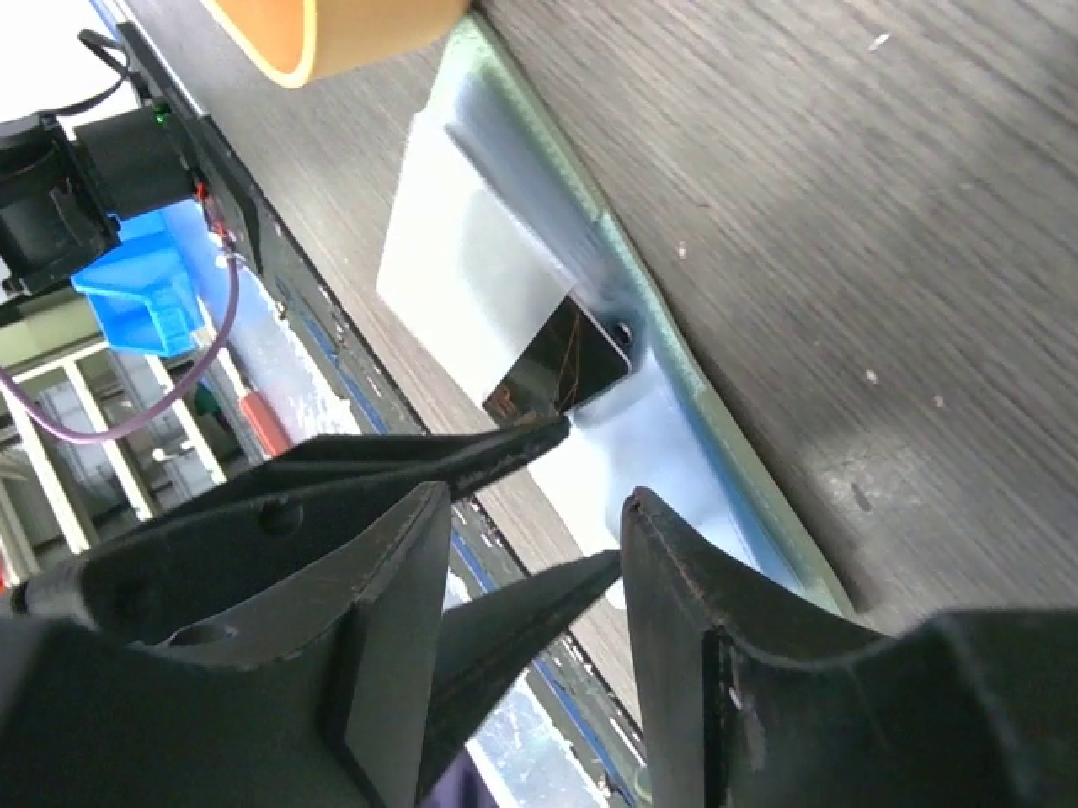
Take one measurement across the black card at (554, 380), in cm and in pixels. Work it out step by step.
True size ~ 2.1 cm
Edges: (525, 350), (578, 404)
Size in the image = sqrt((578 - 525)**2 + (404 - 350)**2) = 76 px
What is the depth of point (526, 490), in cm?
28.3
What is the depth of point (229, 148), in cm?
43.8
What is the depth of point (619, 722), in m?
0.323
